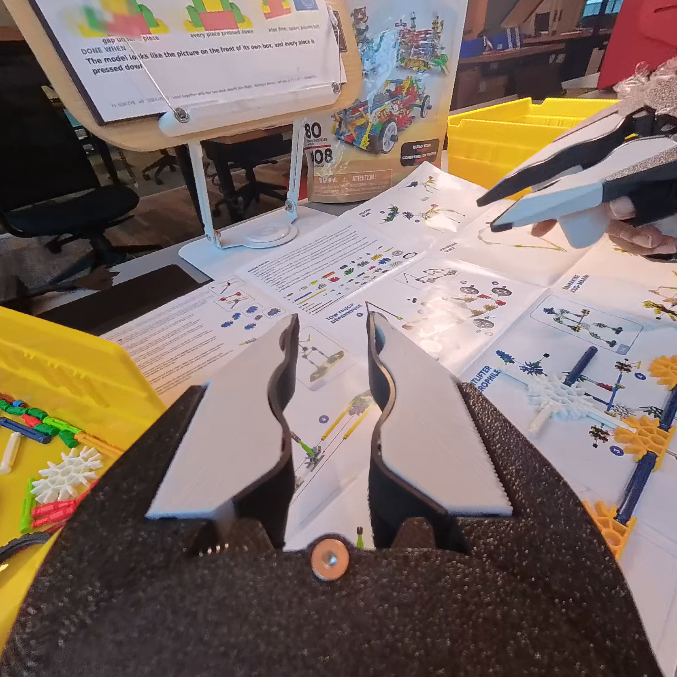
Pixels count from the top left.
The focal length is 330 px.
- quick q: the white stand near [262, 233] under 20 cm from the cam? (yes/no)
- no
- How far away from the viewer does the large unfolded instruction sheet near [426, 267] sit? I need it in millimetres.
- Somewhere near 380 mm.
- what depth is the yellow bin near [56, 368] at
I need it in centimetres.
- Somewhere near 18.2 cm.
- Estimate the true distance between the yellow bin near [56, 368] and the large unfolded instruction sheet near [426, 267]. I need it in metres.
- Somewhere around 0.340 m.
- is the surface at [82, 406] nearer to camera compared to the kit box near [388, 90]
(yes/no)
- yes
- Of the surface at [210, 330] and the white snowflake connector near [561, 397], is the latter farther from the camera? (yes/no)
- no
